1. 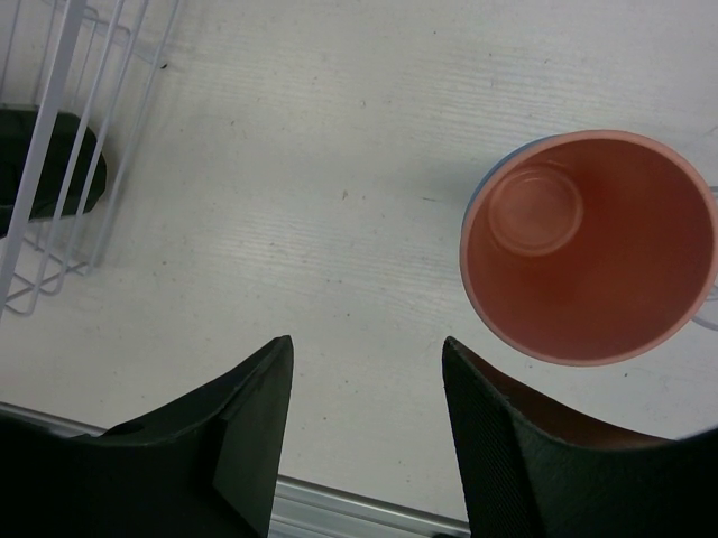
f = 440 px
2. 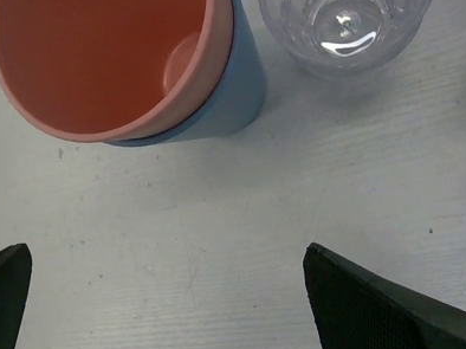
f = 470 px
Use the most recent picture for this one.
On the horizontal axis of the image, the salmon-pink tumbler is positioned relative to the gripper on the left.
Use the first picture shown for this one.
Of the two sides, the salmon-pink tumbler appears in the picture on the right.
